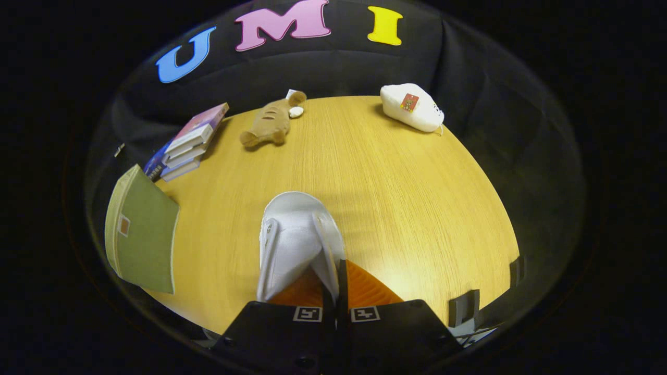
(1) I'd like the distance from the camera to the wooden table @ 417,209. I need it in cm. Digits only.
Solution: 26.1
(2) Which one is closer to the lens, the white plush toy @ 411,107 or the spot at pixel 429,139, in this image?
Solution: white plush toy @ 411,107
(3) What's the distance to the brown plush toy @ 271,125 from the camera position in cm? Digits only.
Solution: 35.3
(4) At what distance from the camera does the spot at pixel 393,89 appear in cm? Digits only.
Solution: 34.5
